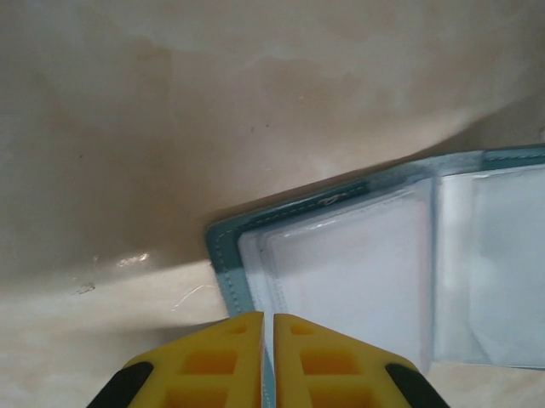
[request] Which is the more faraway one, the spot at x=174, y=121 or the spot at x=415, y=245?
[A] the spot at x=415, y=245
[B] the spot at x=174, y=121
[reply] A
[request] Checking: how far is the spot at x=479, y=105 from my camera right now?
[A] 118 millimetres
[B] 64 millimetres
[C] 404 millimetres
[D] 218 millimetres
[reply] A
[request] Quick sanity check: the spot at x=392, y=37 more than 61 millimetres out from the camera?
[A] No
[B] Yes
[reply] B
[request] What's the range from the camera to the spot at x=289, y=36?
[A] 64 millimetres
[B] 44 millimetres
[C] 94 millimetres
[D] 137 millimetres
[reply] C
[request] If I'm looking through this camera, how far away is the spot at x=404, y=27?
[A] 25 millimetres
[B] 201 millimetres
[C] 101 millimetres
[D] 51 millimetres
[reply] C
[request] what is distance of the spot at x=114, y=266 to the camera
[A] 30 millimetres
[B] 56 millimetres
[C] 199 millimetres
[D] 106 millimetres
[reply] D
